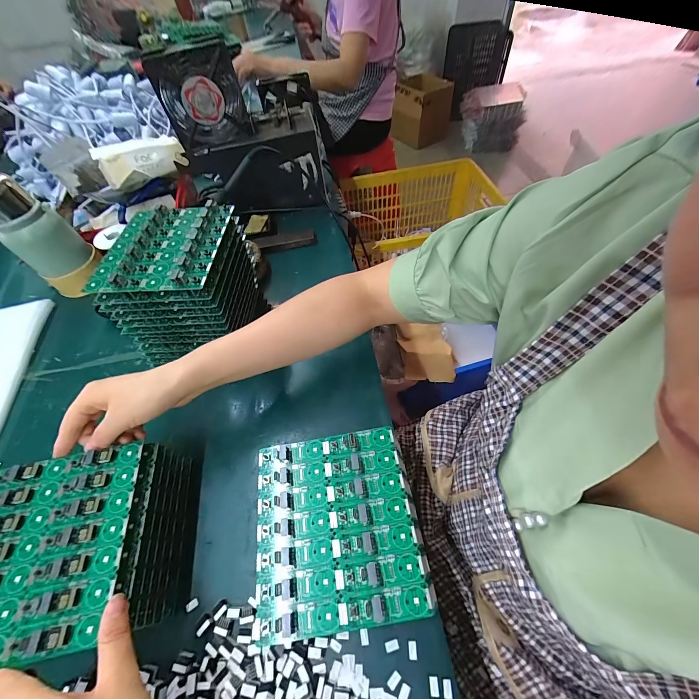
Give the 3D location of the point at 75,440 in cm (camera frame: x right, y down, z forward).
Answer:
(-26.7, 8.8, 30.0)

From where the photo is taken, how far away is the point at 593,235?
188mm

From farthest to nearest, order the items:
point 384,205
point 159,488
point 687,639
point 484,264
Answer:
point 384,205 → point 159,488 → point 484,264 → point 687,639

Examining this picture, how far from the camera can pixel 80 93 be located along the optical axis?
1.991 feet

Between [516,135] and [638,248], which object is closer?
[638,248]

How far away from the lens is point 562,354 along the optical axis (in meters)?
0.22

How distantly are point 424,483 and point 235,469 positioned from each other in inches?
10.00

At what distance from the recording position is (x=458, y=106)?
2.13 m

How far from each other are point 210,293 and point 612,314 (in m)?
0.35

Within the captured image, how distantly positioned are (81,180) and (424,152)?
2.30 meters

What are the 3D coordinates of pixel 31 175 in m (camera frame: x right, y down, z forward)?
(-0.678, -0.371, 0.656)

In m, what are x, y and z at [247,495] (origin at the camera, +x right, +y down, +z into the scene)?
(-0.115, 0.163, 0.344)

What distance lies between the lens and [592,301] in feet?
0.65

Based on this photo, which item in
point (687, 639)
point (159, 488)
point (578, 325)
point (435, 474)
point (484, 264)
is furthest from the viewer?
point (435, 474)

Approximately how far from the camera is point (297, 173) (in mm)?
558

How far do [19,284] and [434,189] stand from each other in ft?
4.79

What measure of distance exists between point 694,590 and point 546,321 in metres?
0.15

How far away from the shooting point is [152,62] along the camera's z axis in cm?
41.6

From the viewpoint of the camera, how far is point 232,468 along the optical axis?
0.36m

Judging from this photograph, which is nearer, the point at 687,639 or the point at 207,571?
the point at 687,639

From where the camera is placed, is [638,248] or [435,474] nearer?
[638,248]

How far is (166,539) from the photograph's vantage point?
0.30 meters

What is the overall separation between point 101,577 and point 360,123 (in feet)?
4.49
